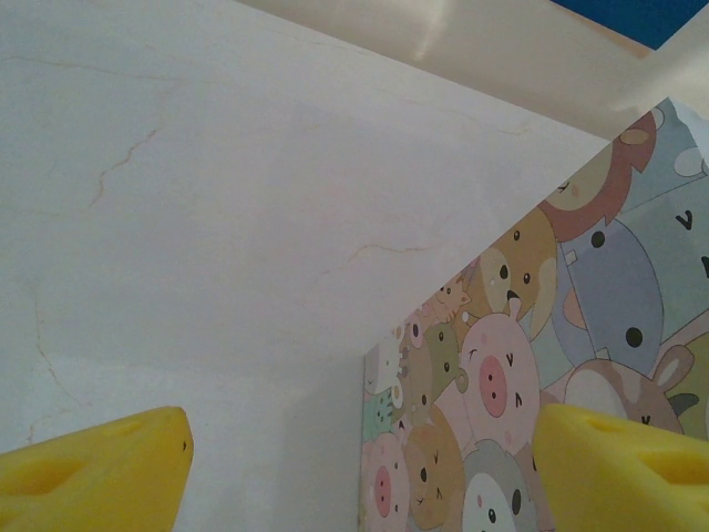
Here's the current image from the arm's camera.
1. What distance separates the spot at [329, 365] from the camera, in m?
about 0.337 m
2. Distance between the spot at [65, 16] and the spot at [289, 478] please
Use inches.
about 17.6 in
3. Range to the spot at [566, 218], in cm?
about 16.8 cm
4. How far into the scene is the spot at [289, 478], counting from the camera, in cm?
about 29.0 cm
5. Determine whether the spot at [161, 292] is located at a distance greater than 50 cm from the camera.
no
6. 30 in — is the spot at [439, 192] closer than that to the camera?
yes
